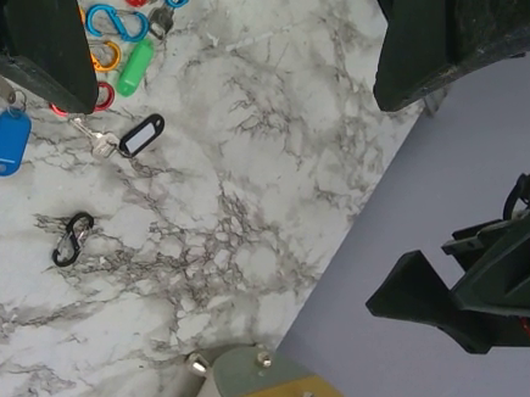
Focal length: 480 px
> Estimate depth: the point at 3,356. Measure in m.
0.397 m
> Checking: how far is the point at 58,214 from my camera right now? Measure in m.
0.372 m
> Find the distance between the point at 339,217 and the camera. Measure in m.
0.770 m
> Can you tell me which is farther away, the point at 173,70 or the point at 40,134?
the point at 173,70
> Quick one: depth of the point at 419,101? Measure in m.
0.798 m
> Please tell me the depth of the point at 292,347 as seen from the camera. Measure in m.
0.856 m
